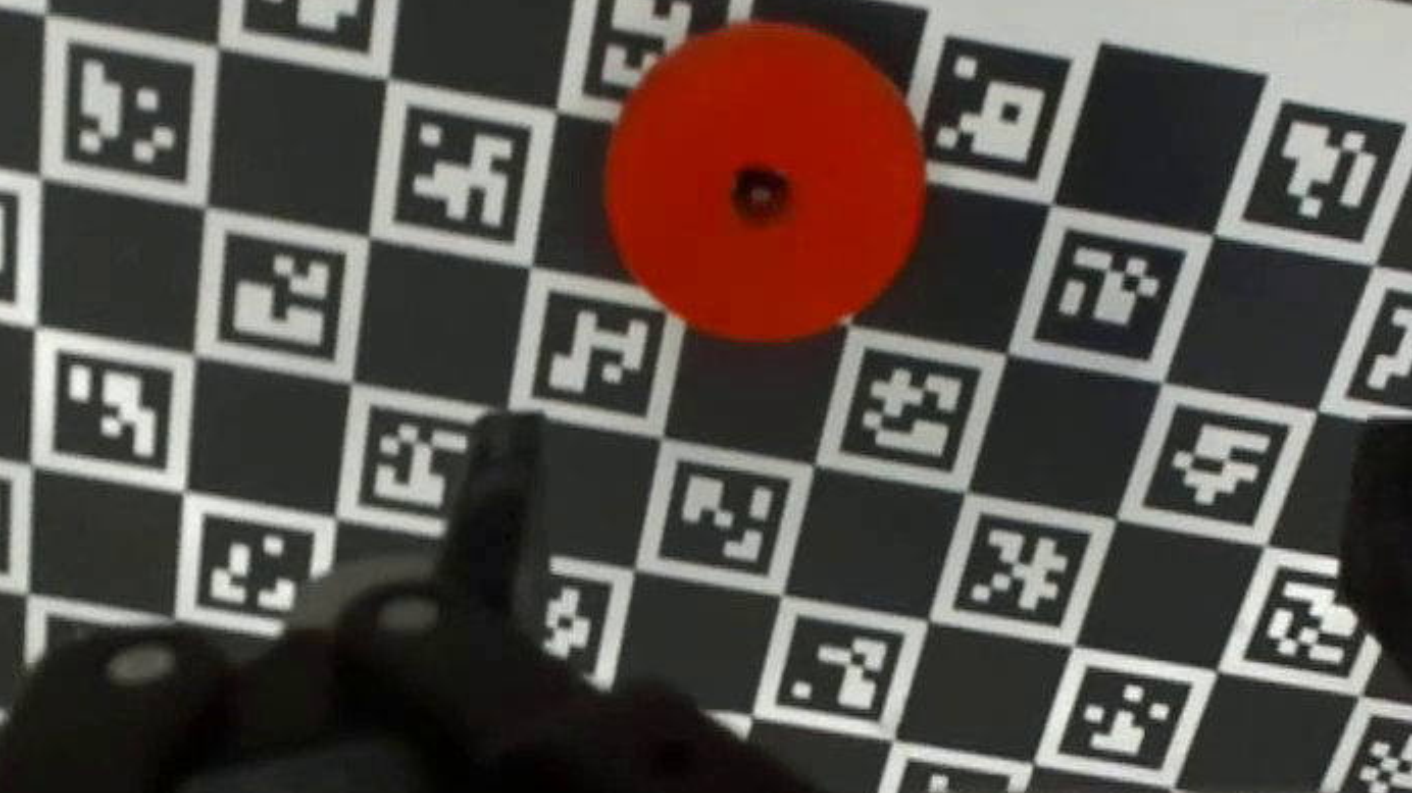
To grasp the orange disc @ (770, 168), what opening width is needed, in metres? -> It's about 0.035 metres across.
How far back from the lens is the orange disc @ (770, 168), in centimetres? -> Approximately 16.6 centimetres.
